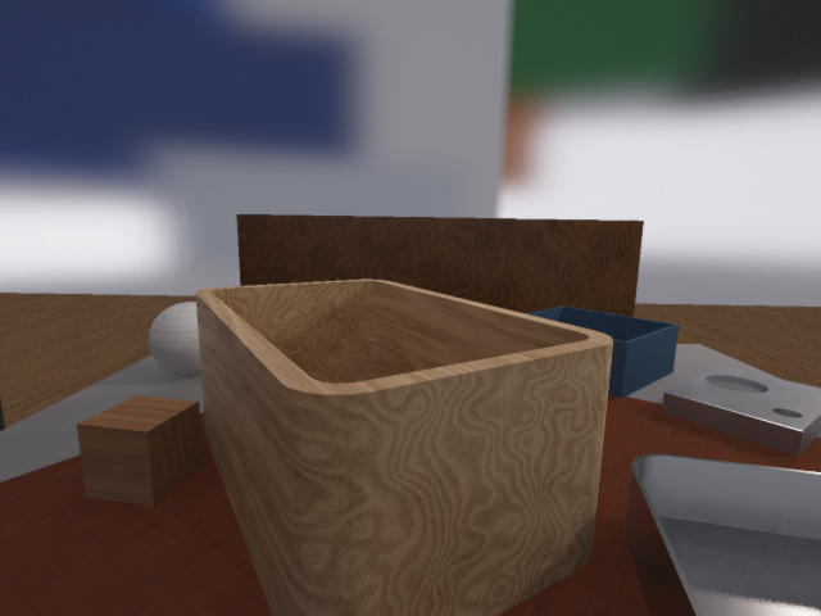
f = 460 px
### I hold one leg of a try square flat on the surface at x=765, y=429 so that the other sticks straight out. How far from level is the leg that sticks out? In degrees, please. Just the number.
1

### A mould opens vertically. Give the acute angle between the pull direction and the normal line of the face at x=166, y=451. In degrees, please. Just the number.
90

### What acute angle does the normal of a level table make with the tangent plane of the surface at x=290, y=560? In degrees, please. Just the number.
0

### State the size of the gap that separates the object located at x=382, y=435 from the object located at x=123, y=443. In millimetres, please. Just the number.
6

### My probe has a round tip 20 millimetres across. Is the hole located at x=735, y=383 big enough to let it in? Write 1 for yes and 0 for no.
1

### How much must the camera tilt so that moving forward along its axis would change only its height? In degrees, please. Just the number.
79

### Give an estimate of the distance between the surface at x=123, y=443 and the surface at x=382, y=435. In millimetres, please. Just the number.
167

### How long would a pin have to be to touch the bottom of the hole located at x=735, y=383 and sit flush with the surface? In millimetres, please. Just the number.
4

